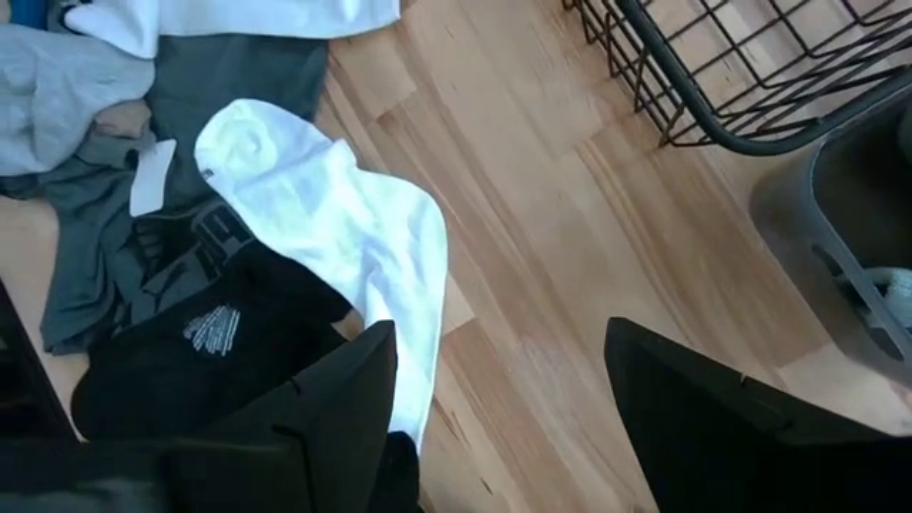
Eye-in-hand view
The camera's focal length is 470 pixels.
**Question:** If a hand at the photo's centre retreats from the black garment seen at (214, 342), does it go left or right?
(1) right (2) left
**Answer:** 1

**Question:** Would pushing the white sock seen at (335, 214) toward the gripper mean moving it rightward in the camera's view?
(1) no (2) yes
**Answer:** 2

